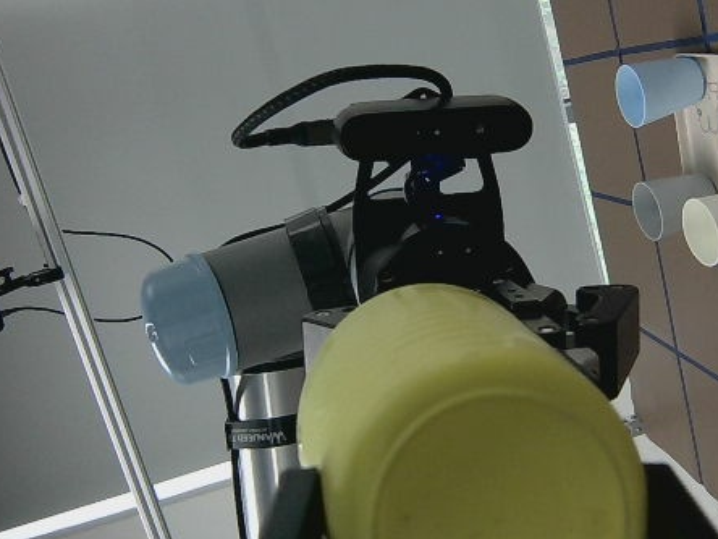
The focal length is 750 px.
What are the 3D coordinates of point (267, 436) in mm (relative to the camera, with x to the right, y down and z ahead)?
(-54, 99, 462)

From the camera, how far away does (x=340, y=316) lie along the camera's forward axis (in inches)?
10.60

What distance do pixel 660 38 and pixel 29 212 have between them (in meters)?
0.987

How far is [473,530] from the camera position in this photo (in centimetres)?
13.7

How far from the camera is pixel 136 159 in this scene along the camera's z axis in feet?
7.855

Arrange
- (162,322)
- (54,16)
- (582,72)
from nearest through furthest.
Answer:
(162,322), (582,72), (54,16)

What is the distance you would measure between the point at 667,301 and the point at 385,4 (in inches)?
60.85

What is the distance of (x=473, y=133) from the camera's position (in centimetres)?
30.8

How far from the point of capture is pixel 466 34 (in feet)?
7.818

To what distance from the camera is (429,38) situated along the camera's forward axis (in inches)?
93.58

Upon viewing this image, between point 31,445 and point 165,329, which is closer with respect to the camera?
point 165,329

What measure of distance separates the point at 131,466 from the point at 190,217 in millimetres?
1211

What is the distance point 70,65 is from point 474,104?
89.69 inches

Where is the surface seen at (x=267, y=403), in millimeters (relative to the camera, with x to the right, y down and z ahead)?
(-53, 79, 455)

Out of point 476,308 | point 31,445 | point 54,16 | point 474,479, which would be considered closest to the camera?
point 474,479

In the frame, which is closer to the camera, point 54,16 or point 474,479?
point 474,479

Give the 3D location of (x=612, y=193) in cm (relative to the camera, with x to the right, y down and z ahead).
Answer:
(42.6, -12.8, 123.5)

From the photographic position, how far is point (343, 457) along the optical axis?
5.54 inches

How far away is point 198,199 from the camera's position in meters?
2.433

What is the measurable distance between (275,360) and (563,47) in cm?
102.0

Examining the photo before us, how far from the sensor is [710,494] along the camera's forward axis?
1193mm

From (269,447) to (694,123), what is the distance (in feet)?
2.311

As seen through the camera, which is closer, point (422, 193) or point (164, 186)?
point (422, 193)
